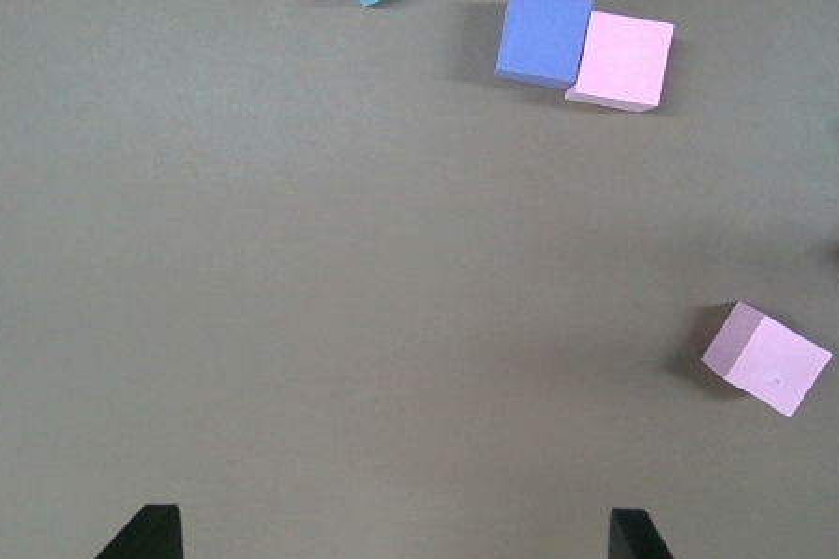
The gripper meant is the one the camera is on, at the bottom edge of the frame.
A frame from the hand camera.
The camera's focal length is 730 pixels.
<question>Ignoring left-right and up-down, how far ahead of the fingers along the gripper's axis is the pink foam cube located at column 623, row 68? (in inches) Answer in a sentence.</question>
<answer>Along the tool axis, the pink foam cube located at column 623, row 68 sits beyond the tool tip by 15.1 inches.</answer>
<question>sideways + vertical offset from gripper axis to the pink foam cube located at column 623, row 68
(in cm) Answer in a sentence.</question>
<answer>Aligning the claw with the pink foam cube located at column 623, row 68 in the end effector's frame takes 14.4 centimeters to the right and 18.3 centimeters up.</answer>
